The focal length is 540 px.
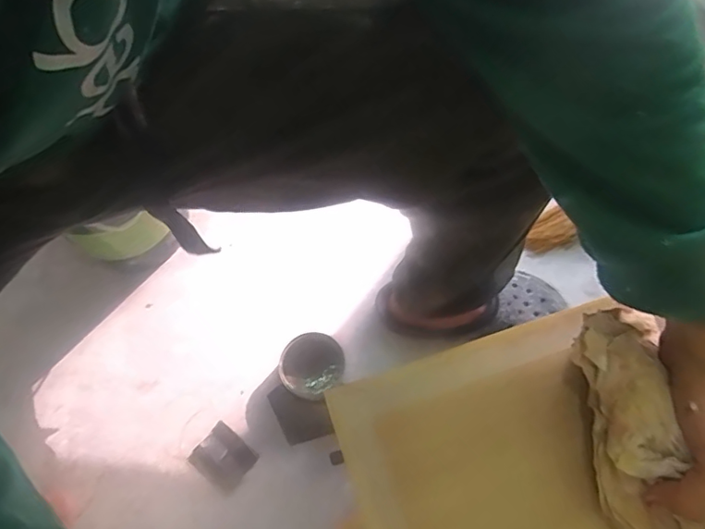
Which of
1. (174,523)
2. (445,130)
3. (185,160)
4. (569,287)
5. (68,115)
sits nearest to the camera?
(68,115)

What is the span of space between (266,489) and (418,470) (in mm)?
386

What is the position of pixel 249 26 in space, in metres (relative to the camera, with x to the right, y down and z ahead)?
(-0.077, -0.178, 0.408)

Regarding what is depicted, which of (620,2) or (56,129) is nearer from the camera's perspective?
(620,2)

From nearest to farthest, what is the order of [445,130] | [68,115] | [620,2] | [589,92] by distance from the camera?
[620,2] < [589,92] < [68,115] < [445,130]

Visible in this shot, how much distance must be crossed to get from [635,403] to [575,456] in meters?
0.070

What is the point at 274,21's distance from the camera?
1.306ft

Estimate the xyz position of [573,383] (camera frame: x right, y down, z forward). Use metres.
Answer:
(0.153, 0.082, 0.378)

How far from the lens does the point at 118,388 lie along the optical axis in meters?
0.736

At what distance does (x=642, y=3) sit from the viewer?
25.3 cm

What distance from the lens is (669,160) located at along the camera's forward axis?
28.0cm

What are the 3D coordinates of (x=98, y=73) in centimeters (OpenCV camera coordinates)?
(-14.8, -11.1, 31.6)

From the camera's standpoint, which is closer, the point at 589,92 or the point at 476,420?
the point at 589,92

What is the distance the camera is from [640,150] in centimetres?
28.6

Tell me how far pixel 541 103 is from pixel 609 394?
0.174 metres

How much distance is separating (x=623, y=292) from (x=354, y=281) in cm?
44.5

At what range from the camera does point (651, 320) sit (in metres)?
0.385

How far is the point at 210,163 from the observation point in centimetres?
43.7

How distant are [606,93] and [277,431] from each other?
0.583 meters

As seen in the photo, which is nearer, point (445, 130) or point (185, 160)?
point (445, 130)

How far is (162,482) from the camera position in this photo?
70.0 centimetres

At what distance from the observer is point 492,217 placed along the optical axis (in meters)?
0.450

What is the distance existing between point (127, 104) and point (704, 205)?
393 millimetres
